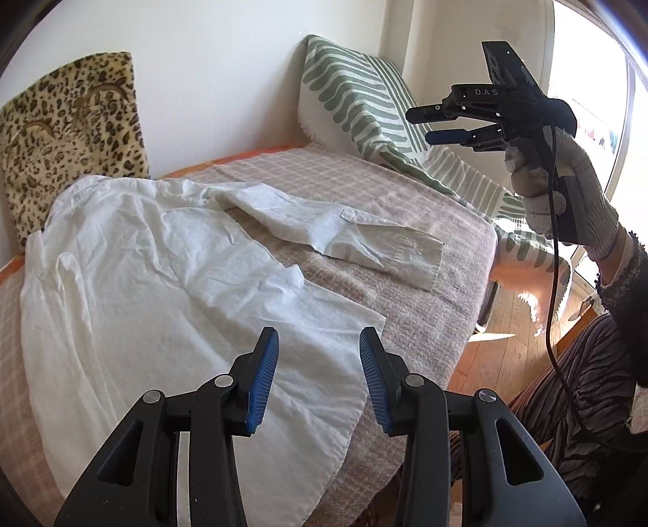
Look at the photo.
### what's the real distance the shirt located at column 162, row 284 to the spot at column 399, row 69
approx. 126.9 cm

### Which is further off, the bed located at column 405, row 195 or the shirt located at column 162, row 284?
the bed

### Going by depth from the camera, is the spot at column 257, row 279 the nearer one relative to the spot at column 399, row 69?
yep

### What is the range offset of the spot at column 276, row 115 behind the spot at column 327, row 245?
approx. 37.8 cm

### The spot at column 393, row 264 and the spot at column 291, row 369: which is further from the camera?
the spot at column 393, row 264

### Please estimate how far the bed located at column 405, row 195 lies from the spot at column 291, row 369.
approx. 41.9 cm

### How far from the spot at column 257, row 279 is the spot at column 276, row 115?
approx. 66.9 cm

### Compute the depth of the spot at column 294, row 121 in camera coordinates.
approx. 74.7 cm

